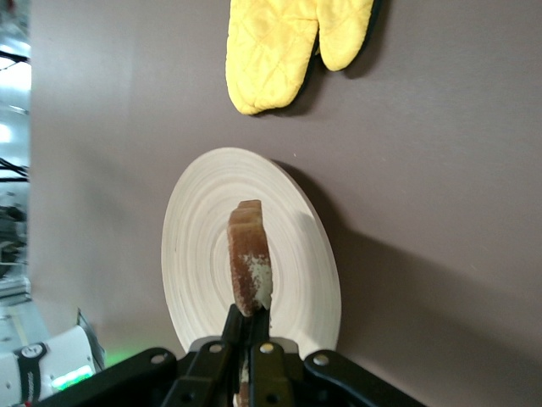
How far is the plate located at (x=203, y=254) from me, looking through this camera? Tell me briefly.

443 mm from the camera.

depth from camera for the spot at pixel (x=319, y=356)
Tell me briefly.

Looks like 110 mm.

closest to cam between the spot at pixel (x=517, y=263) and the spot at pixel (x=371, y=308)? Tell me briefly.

The spot at pixel (x=517, y=263) is closer.

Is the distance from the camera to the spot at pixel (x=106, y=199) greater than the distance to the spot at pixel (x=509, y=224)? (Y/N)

Y.

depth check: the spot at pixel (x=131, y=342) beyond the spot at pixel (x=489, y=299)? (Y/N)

Y.

